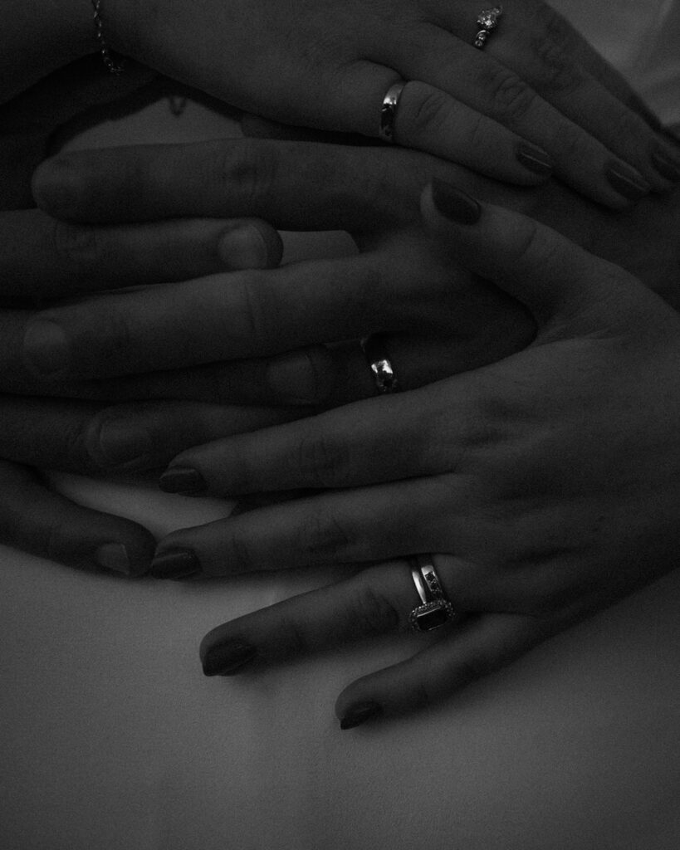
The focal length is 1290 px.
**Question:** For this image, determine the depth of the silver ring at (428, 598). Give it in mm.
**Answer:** Around 323 mm

